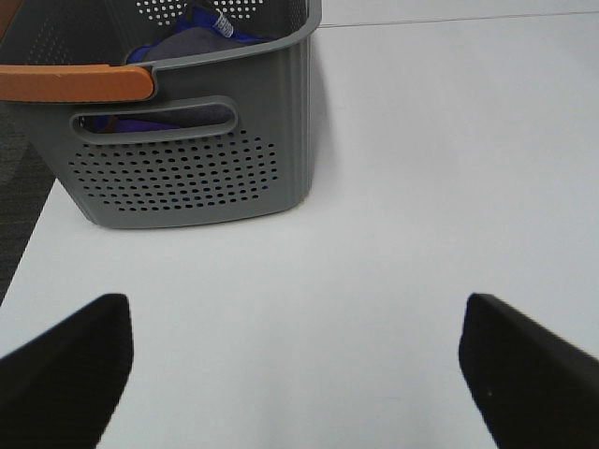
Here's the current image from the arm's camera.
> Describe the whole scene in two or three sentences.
A grey plastic basket with an orange handle sits at the upper left of a plain white surface, holding dark blue and purple fabric-like items. The rest of the white surface is empty. Two dark gripper fingers reach in from the lower left and lower right edges.
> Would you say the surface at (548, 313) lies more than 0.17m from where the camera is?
Yes.
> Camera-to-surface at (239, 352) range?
0.364m.
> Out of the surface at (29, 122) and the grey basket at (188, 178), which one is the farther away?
The grey basket at (188, 178).
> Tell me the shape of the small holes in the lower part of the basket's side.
Small and rounded
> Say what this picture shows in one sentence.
The picture shows a grey basket of dark blue and purple items on a white surface, seen from above between two dark gripper fingers.
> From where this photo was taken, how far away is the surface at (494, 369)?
0.105m.
